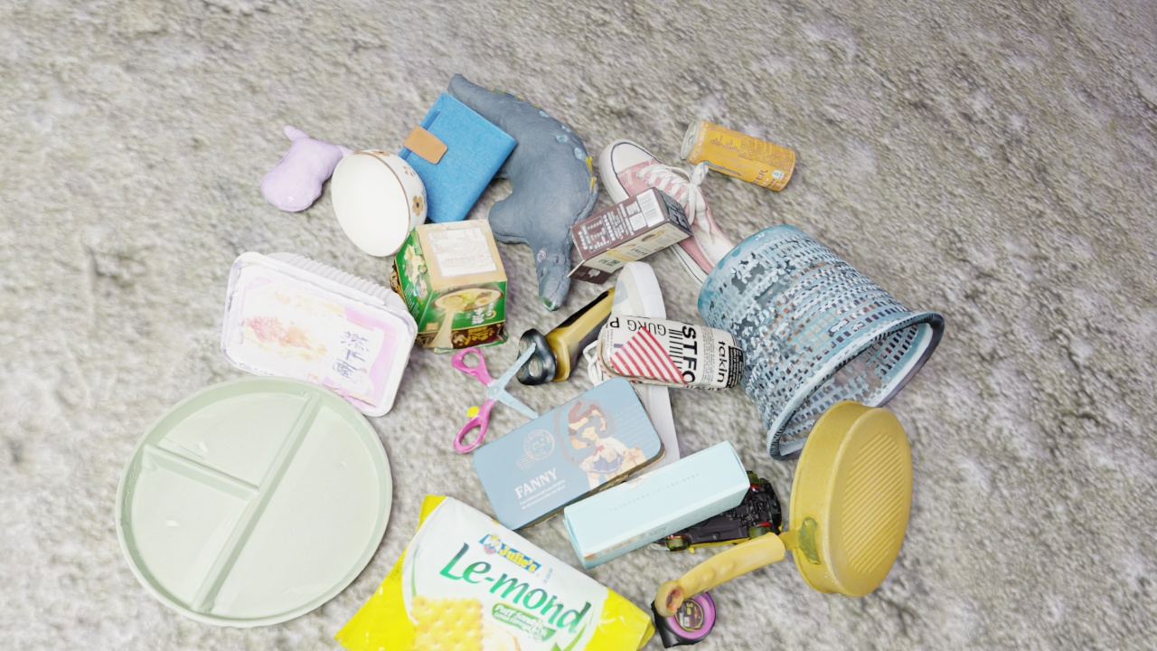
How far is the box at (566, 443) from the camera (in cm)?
79.1
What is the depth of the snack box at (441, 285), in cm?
86.6
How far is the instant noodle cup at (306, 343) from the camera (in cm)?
79.3
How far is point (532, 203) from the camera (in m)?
0.932
